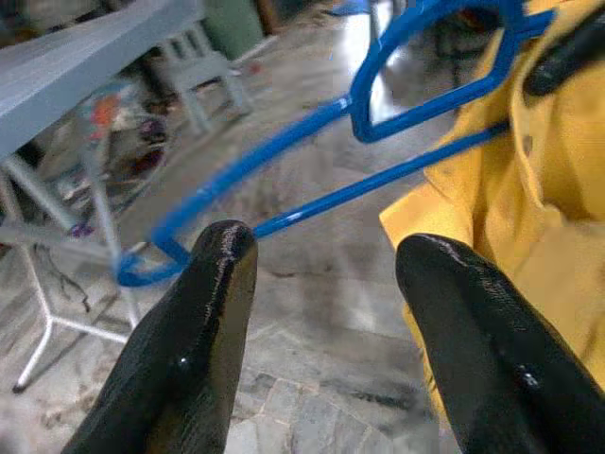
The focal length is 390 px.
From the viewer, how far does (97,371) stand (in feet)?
3.413

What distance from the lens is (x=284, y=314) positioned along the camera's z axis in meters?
1.007

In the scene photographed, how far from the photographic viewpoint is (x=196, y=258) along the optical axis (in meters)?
0.079

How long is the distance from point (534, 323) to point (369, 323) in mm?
899

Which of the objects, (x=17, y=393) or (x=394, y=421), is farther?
(x=17, y=393)

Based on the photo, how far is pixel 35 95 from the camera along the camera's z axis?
0.542 meters

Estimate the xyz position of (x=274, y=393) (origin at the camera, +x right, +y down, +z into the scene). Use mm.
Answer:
(-70, 378, 867)

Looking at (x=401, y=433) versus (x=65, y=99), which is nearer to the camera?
(x=65, y=99)

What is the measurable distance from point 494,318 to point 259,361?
0.933 metres

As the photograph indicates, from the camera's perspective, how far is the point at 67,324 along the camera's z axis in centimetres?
101.3

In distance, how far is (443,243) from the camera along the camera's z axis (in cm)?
8.9

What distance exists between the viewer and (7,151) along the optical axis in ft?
1.657

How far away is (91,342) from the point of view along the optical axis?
1.119 m

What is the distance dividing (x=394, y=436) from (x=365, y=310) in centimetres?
28.7

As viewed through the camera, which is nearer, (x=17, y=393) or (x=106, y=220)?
(x=106, y=220)

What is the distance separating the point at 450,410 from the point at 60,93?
2.212 ft

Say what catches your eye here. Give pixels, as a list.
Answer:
- hanger (313, 205)

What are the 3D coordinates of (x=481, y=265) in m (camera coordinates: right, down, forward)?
(0.035, 0.008, 0.076)
